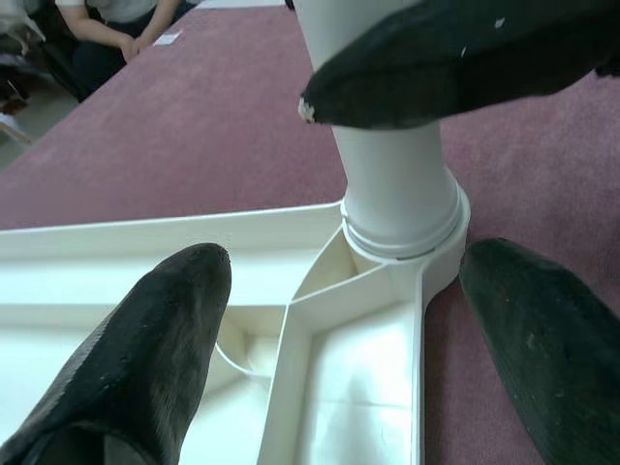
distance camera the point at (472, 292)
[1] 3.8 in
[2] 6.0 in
[1] 3.8 in

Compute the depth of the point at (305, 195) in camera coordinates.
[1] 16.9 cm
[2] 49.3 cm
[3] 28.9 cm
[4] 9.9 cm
[3] 28.9 cm

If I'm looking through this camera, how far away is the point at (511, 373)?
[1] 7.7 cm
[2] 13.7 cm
[1] 7.7 cm

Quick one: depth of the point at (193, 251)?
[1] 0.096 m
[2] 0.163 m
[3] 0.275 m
[1] 0.096 m

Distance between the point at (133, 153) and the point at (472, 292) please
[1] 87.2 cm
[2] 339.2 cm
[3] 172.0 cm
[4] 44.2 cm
[4] 44.2 cm

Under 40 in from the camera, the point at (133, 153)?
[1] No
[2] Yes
[2] Yes

